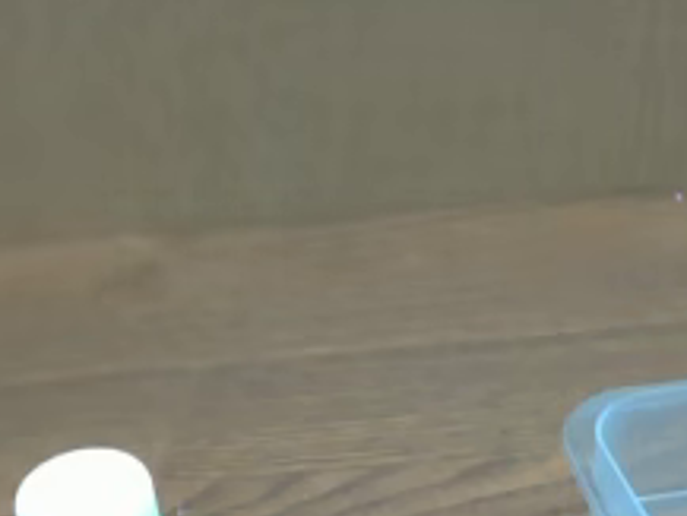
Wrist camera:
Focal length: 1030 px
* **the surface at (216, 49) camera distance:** 22.4 inches
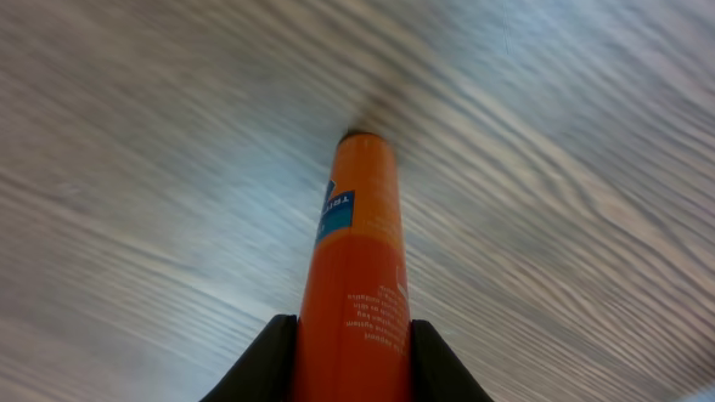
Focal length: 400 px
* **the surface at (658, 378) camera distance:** 9.1 inches
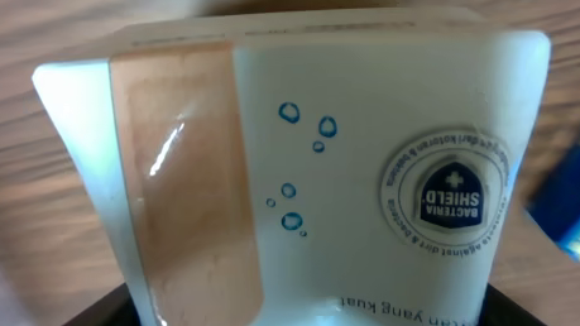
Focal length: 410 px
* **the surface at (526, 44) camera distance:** 2.2 inches
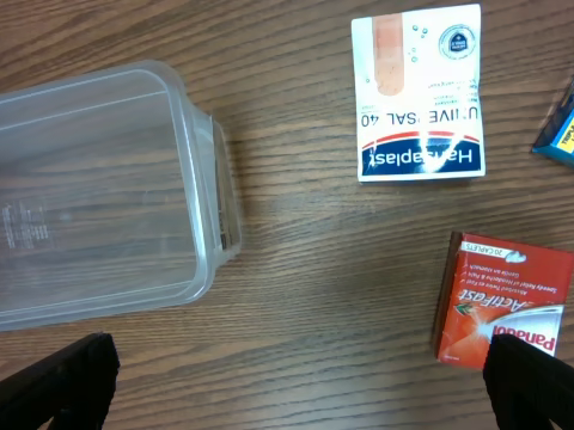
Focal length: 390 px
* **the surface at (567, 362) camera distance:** 10.5 inches
